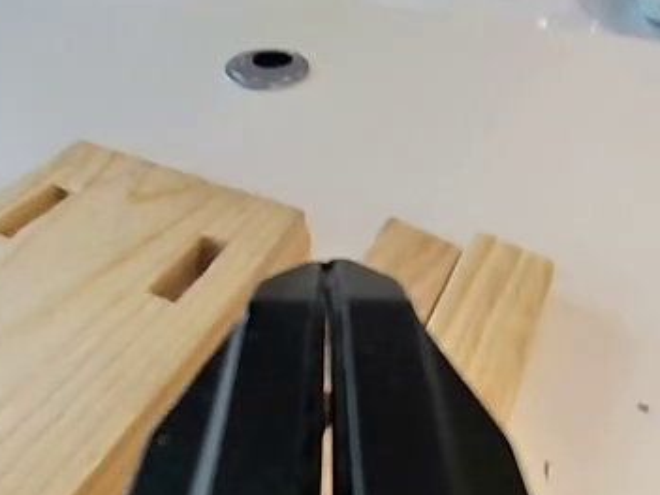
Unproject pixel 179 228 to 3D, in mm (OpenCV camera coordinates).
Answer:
(-62, -8, 234)

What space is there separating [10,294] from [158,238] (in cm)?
5.8

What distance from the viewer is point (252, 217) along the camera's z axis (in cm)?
24.0

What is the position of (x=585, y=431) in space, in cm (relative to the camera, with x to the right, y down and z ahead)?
(8.6, 6.2, 19.4)

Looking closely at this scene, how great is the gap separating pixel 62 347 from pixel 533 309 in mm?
165

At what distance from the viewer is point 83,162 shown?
26.6cm

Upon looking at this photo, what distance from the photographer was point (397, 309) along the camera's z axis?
78mm

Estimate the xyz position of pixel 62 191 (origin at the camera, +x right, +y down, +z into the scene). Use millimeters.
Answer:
(-120, -25, 253)

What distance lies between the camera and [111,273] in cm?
21.6

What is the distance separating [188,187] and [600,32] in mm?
333

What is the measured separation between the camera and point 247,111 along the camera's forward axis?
34.7cm

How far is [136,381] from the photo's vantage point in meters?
0.181

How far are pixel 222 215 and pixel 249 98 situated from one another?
143 millimetres

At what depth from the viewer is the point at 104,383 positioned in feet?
0.591

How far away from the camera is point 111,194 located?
0.250m

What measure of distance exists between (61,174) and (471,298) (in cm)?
18.9

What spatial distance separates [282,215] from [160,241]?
5.1 cm

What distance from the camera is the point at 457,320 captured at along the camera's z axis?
0.667 feet

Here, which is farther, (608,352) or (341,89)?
(341,89)
